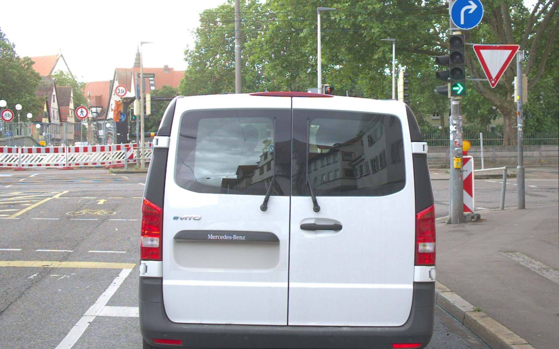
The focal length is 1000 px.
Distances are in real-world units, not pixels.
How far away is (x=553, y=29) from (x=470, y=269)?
3750 cm

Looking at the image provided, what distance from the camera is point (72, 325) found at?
27.6 ft

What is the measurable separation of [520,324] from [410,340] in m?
2.71

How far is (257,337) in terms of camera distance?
19.1 feet

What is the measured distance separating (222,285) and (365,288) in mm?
840

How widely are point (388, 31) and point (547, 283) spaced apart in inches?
1242

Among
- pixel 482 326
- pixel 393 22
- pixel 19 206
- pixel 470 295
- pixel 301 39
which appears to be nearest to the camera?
pixel 482 326

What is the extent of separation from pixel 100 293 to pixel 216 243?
4608 mm

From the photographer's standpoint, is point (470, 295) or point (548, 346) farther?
point (470, 295)

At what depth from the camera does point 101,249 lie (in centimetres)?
1362

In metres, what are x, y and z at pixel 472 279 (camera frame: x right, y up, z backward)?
(2.10, -1.16, -10.75)

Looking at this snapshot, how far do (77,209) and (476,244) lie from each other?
870 cm

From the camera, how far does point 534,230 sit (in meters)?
16.3

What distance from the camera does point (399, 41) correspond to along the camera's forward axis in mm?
41916

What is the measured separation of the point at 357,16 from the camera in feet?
139

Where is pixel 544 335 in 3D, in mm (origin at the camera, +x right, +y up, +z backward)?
(2062, -1263, -7699)

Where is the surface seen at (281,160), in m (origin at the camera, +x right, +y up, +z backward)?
(0.02, 0.06, -5.77)

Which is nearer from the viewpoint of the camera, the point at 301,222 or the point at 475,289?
the point at 301,222

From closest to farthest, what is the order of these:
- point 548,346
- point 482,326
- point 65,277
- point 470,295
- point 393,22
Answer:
point 548,346, point 482,326, point 470,295, point 65,277, point 393,22

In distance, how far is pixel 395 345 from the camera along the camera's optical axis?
19.0ft

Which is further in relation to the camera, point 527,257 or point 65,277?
point 527,257

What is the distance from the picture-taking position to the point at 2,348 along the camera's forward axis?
7.47 metres

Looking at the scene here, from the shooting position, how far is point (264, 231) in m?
5.82
